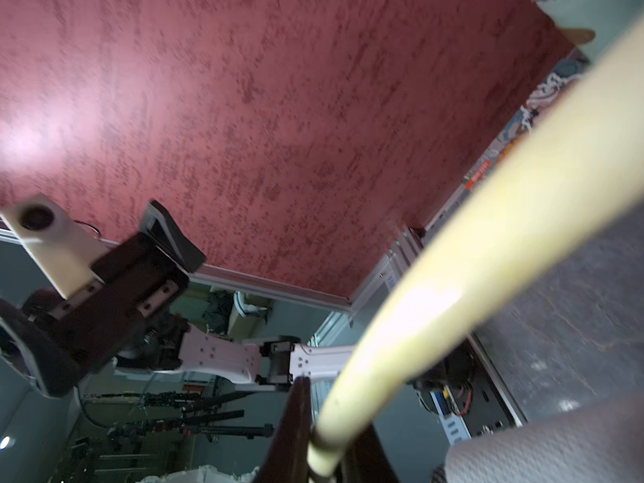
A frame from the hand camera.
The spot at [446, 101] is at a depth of 50 cm.
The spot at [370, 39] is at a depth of 43 cm.
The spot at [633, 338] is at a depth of 30 cm.
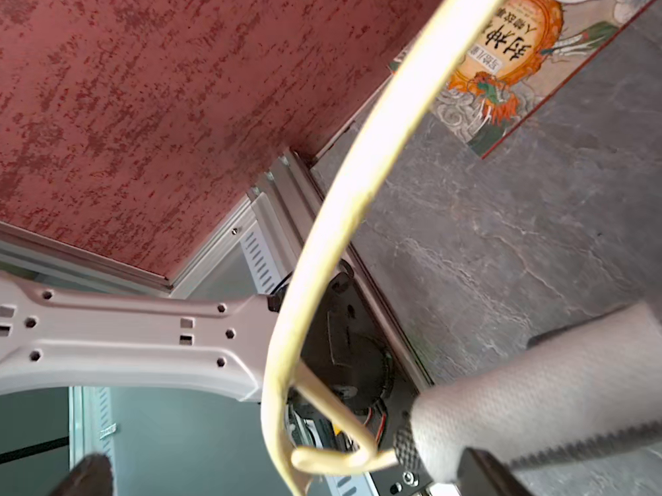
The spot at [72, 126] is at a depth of 47 cm.
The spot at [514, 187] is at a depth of 42 cm.
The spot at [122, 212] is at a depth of 58 cm.
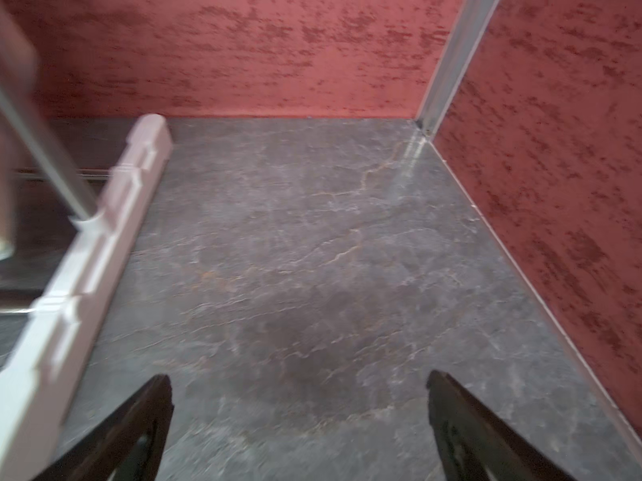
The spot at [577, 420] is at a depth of 25 cm.
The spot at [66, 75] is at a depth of 38 cm.
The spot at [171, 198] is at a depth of 33 cm.
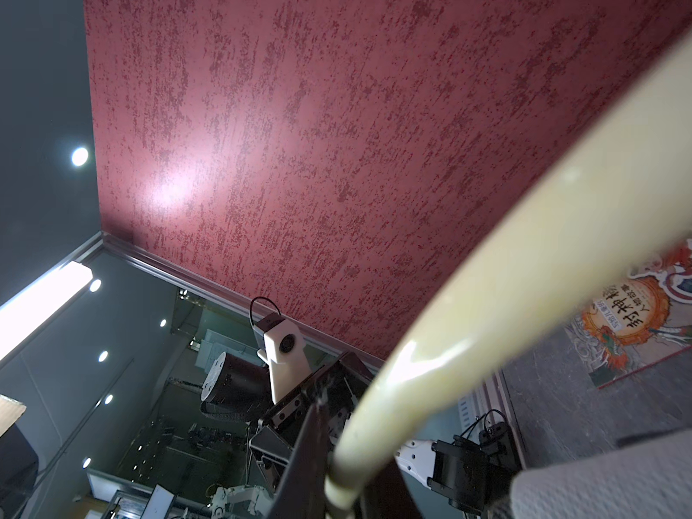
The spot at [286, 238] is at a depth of 65 cm.
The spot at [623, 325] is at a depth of 45 cm.
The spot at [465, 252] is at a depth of 61 cm.
